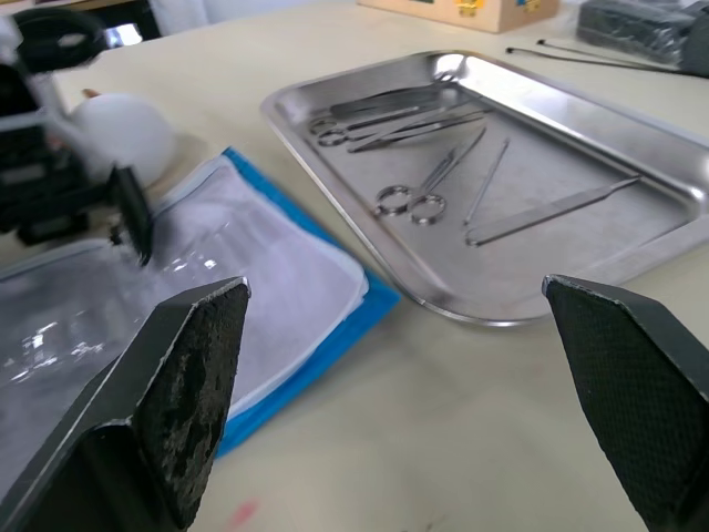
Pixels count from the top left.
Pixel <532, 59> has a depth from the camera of 18.4 in.
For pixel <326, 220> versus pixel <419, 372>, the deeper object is pixel <326, 220>.
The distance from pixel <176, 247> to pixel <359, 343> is 4.6 in.
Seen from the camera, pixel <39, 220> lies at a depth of 9.7 in.
